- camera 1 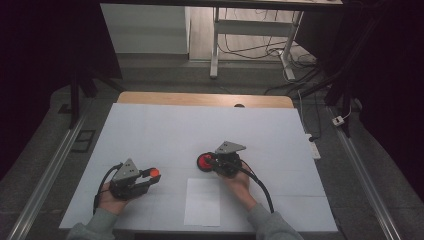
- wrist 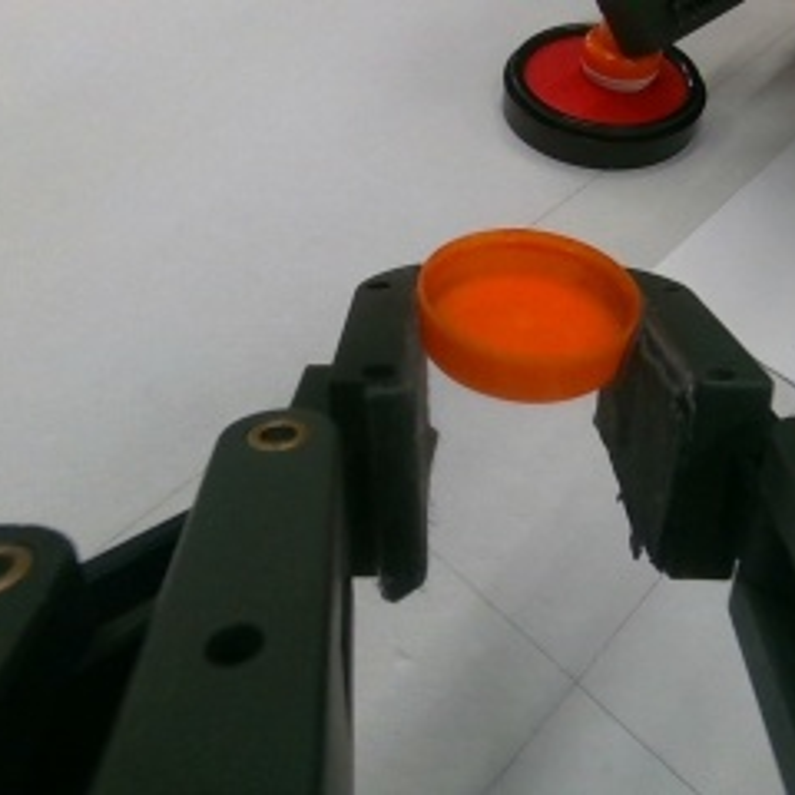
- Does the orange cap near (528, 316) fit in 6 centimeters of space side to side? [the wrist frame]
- Yes
